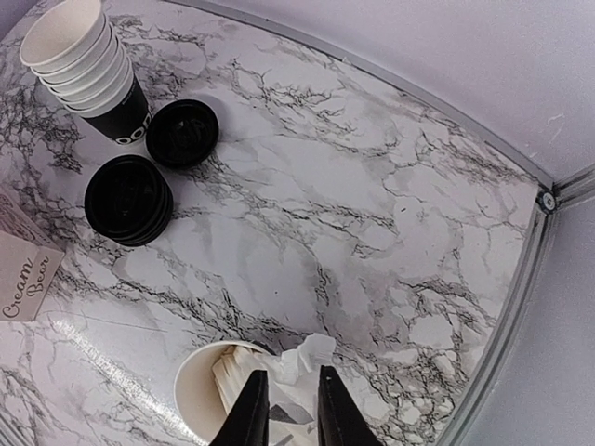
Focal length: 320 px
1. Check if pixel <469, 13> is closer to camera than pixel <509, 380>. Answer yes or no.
Yes
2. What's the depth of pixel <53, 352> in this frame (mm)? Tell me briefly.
Around 307 mm.
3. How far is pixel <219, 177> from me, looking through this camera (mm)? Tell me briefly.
The depth is 362 mm.
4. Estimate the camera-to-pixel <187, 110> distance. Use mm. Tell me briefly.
Its depth is about 363 mm.
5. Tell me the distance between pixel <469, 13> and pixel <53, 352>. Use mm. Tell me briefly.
634 mm or so.
